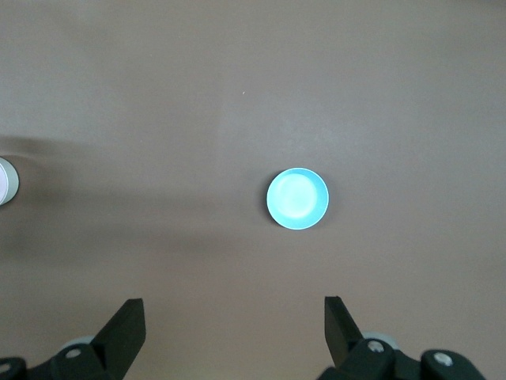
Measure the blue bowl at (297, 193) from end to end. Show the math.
True size ≈ 12.2 cm
Opposite edges: (266, 198), (328, 198)
Size in pixels = 328 − 266 = 62 px
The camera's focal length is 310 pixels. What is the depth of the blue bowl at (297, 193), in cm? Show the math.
Depth = focal length × true size / size in pixels = 310 × 12.2 / 62 = 61.0 cm
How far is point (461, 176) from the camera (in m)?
0.64
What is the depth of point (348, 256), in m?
0.65
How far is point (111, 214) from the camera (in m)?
0.63
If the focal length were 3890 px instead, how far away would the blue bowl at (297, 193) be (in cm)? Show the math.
Depth = focal length × true size / size in pixels = 3890 × 12.2 / 62 = 765.5 cm
